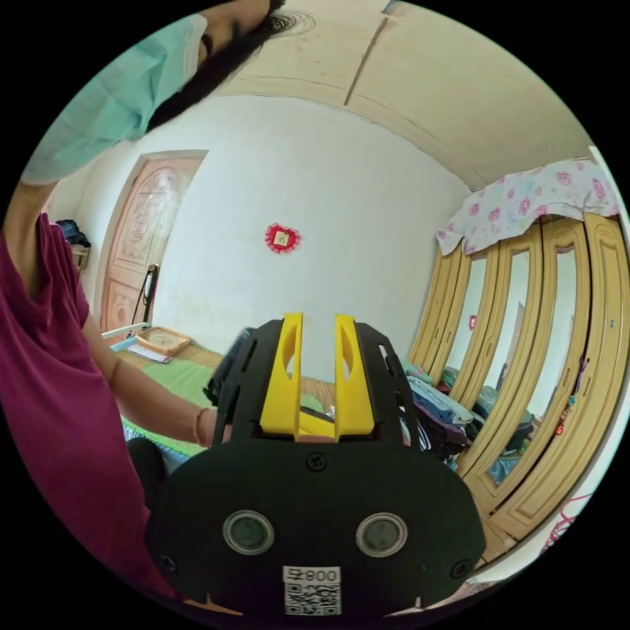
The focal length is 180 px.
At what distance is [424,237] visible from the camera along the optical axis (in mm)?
2006

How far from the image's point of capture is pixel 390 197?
1884 mm

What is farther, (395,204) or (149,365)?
(395,204)

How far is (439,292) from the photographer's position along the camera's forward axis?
196.7cm

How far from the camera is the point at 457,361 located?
5.282ft

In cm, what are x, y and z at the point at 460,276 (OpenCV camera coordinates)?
(165.6, -49.0, 164.9)

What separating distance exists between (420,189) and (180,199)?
3.19 meters

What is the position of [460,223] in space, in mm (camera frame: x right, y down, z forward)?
(1777, -1165, 1614)

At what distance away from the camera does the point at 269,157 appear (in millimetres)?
1675

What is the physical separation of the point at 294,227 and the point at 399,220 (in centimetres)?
129.1

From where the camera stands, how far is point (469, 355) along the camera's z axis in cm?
143.4

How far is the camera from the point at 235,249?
6.061 feet

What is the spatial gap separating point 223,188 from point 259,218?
647mm

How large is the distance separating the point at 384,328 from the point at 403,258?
2.942ft

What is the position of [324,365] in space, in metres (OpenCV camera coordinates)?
(0.140, 0.535, 2.161)

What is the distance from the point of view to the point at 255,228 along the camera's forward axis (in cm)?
182.8

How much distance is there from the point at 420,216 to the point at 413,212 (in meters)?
0.13

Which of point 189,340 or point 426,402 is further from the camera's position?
point 189,340

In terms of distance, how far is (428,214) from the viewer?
195.1 cm

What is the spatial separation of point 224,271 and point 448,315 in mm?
2579

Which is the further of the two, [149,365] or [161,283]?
[161,283]
